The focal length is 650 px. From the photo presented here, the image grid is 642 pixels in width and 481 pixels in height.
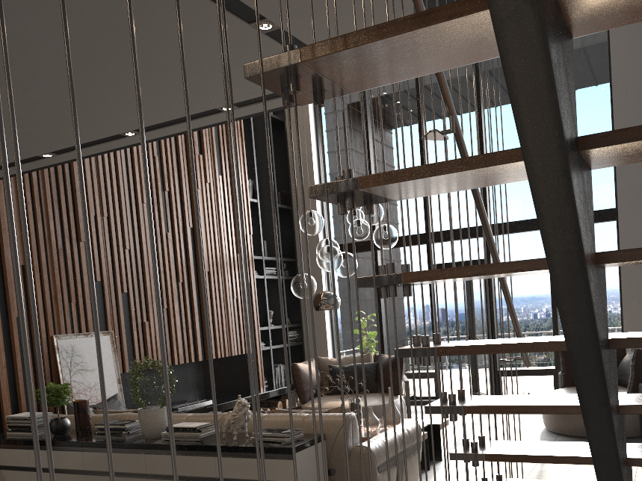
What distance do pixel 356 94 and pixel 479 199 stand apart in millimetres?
8187

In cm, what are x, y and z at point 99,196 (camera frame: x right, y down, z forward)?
(-224, -42, 687)

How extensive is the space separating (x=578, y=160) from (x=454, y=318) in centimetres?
2654

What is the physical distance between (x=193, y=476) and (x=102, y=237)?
11.6 ft

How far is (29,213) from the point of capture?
19.9 ft

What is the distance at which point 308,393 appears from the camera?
779 cm

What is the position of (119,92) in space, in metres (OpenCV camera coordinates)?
(-1.01, -0.73, 3.51)

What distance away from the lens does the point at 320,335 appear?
33.6 ft

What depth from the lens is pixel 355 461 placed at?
390 centimetres

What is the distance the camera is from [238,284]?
8.74 meters

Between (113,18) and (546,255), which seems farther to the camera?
(113,18)

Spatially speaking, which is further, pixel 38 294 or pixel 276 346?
pixel 276 346

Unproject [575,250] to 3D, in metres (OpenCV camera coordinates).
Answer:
(0.52, 0.02, 1.35)

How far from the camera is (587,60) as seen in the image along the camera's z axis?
894 cm

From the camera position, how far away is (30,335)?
587 cm

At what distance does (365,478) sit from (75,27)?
9.23ft

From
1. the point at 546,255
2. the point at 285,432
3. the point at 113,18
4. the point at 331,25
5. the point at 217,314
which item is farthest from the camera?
the point at 217,314

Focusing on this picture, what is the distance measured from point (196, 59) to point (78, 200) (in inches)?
152

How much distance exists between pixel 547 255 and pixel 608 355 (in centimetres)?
52

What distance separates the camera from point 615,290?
8.51 meters

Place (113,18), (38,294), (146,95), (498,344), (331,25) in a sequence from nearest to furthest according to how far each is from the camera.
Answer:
(498,344) < (113,18) < (331,25) < (146,95) < (38,294)

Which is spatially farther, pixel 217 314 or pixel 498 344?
pixel 217 314

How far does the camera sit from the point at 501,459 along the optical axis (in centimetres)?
231
